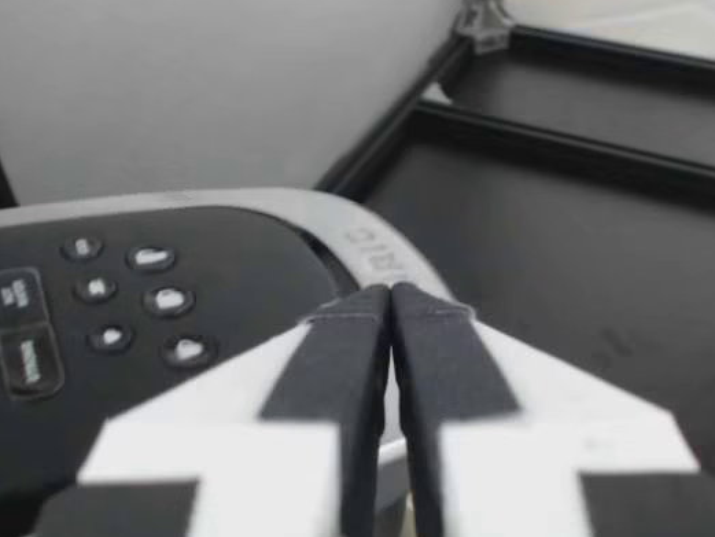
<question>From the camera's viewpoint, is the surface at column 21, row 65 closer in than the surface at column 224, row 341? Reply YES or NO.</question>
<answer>NO</answer>
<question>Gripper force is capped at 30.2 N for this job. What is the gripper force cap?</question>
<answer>30.2 N</answer>
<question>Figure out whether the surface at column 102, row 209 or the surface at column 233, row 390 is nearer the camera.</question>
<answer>surface at column 233, row 390</answer>
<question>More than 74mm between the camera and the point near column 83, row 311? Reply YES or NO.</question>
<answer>YES</answer>
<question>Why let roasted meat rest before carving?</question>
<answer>Resting helps the meat keep more of its juices when it is cut.</answer>
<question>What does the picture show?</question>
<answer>A gripper with black and white fingers reaches toward a dark panel of oval buttons edged by a curved silver rim, with black framed surfaces to the right.</answer>
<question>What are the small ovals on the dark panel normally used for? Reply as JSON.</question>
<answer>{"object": "buttons", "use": "pressing to control the device"}</answer>
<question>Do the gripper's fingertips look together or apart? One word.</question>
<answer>Together</answer>
